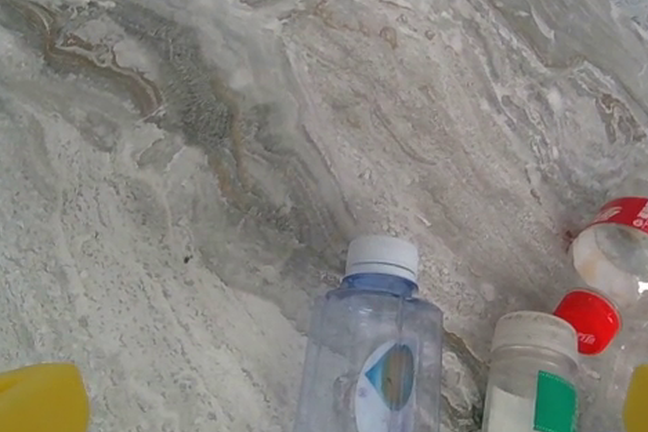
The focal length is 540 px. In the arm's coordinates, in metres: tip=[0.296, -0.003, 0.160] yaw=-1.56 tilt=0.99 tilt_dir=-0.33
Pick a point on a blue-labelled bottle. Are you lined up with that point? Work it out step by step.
Blue-labelled bottle: at (369, 410)
Spot straight below the gripper: (181, 429)
Error right in the image ≈ 0.071 m
Error up in the image ≈ 0.008 m
Image right, in the arm's axes = (cos(yaw), sin(yaw)) = (cos(-1.56), sin(-1.56)) = (0.011, -1.000)
Image up, in the arm's axes = (-sin(yaw), cos(yaw)) = (1.000, 0.011)
Move = error right × image right + error up × image up = 0.071 × (0.011, -1.000) + 0.008 × (1.000, 0.011) = (0.009, -0.071) m
Goal = tip + move = (0.296, -0.003) + (0.009, -0.071) = (0.305, -0.074) m
Distance to move = √(0.009² + (-0.071)²) = 0.072 m
Lined up (within 0.02 m)? 0.072 ≥ 0.02, so no
